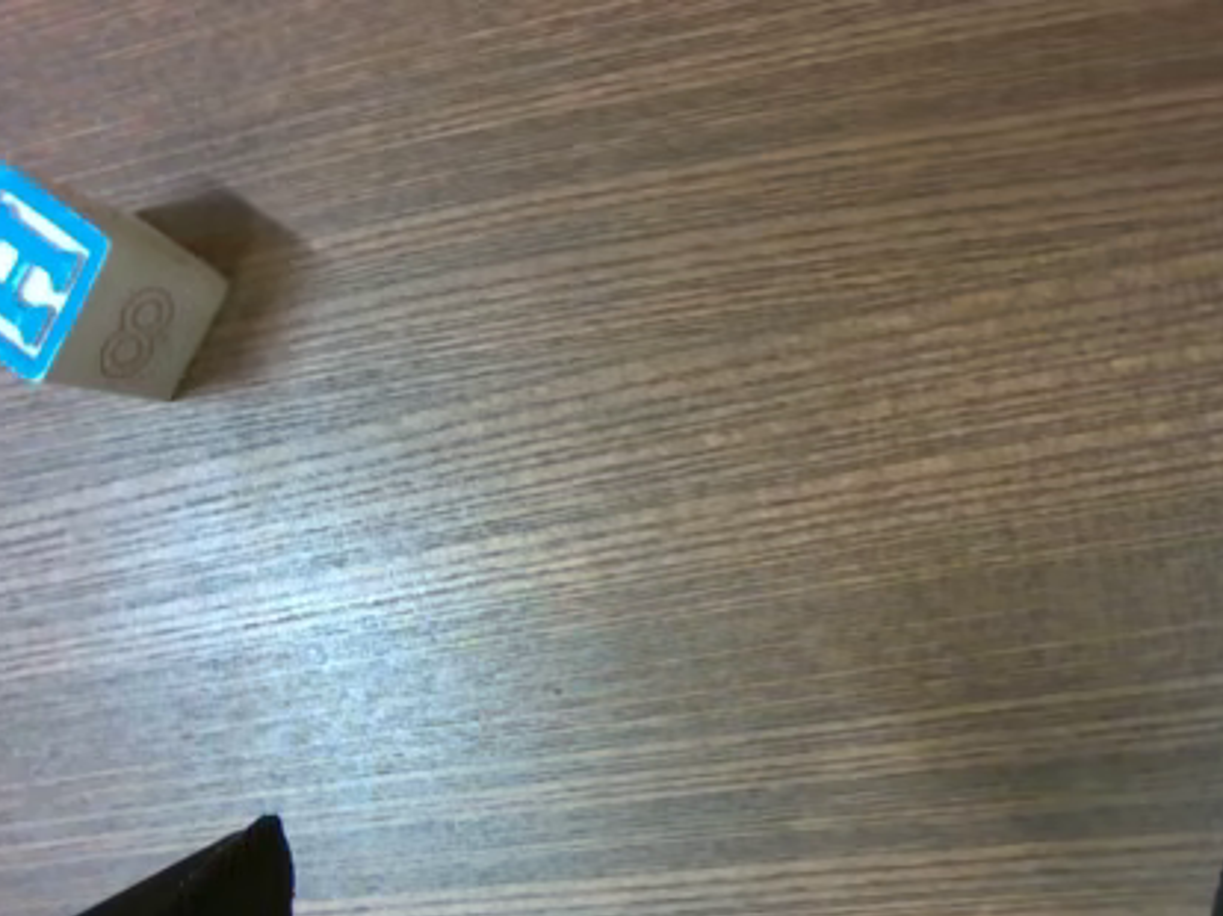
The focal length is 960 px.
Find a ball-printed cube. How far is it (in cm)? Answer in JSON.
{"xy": [69, 291], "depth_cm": 17.3}
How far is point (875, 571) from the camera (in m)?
0.175
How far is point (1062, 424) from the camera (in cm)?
17.0
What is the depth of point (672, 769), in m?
0.182
